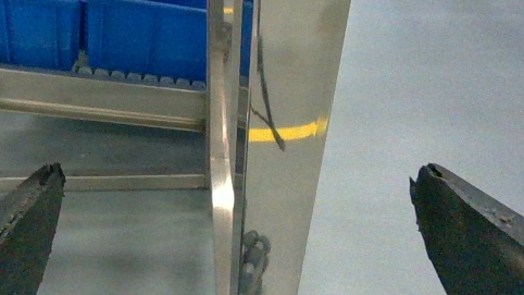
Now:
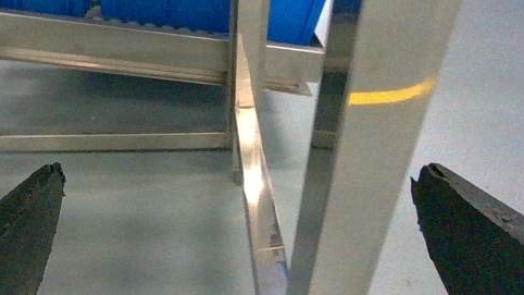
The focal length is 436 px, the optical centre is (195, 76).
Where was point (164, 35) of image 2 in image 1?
[146, 88]
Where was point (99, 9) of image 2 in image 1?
[86, 58]
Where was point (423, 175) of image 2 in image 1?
on the gripper
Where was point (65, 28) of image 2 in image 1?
[54, 82]
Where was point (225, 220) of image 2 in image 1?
[203, 260]
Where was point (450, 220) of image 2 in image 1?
on the gripper
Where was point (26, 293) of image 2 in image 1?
on the gripper
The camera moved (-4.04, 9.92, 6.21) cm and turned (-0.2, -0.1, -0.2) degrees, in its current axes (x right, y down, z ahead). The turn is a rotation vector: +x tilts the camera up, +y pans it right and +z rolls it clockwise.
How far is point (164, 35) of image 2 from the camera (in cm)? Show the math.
In image 1: (146, 88)
Lens distortion: small
Without the rotation = (146, 88) rotated by (0.2, 0.1, 0.2) degrees = (147, 86)
Parallax in y = 86 - 35 = 51 px
Pixels from centre = 86 - 76 = 10 px
Depth = (focal length × move down - pixels from centre × move ahead) / parallax = (436 × 9.92 - 10 × 6.21) / 51 = (4325.12 - 62.1) / 51 = 4263.02 / 51 = 83.6 cm
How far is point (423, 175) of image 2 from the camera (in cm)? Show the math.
In image 1: it moves with the camera, so can't triangulate
Estimated depth ≈ 9.8 cm
